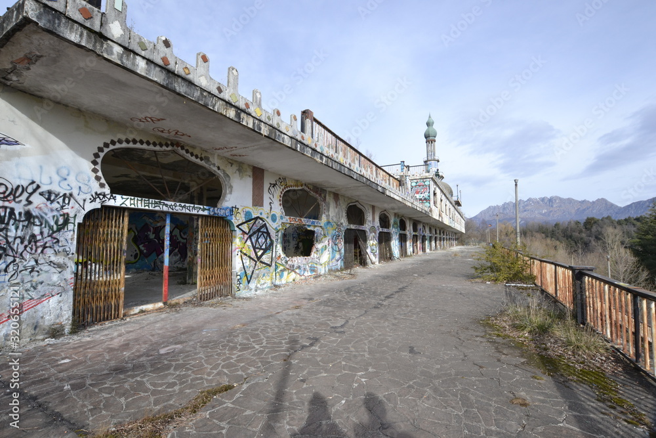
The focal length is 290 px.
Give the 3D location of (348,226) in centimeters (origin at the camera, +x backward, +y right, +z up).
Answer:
(-1444, 98, -35)

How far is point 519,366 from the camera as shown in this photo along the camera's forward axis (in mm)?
3746

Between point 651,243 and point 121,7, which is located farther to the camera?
point 651,243

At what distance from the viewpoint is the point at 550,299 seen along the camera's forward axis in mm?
7355

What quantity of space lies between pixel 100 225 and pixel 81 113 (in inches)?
77.7

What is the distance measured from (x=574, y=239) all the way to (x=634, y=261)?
135 feet

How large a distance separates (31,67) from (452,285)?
36.0ft

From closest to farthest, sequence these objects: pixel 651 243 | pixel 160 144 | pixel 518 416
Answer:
pixel 518 416 → pixel 160 144 → pixel 651 243

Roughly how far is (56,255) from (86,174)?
1428mm

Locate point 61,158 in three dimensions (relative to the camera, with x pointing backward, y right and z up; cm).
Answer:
(-480, -436, 99)

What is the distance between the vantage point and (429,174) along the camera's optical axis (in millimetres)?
32688

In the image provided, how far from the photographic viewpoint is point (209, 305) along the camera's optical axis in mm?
6953

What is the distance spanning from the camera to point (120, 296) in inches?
223

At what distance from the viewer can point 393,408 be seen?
2842 mm

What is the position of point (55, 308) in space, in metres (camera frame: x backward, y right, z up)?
(-4.68, -4.34, -1.42)

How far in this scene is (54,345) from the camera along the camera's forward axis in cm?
440

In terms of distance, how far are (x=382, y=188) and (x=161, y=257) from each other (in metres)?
10.6

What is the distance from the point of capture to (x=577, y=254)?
2753cm

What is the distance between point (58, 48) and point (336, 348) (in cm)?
516

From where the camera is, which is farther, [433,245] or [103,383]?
[433,245]

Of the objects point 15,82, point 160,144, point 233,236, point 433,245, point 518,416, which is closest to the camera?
point 518,416

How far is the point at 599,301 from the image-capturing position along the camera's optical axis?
4.52 metres

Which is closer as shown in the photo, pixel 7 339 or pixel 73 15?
pixel 73 15
